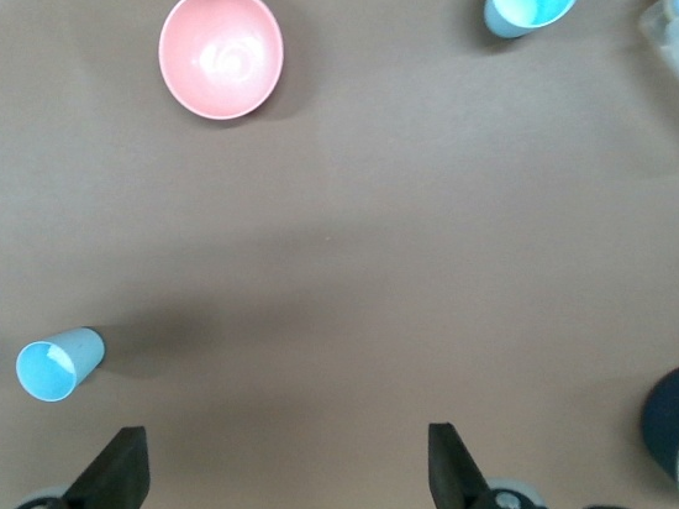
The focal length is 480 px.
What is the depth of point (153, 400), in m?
0.652
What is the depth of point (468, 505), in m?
0.111
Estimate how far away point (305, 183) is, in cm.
56.7
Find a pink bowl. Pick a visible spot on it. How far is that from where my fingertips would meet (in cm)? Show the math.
Where the fingertips would meet: pixel (290, 430), depth ≈ 16.4 cm
Pink bowl: pixel (222, 51), depth ≈ 54.2 cm
Forward = object depth - fingertip depth = 54.2 - 16.4 = 37.8 cm
Right of the fingertips ≈ -10.2 cm
Down from the fingertips ≈ -29.4 cm
Straight-line distance = √(forward² + right² + down²) = √(37.8² + (-10.2)² + (-29.4)²) = 49.0 cm
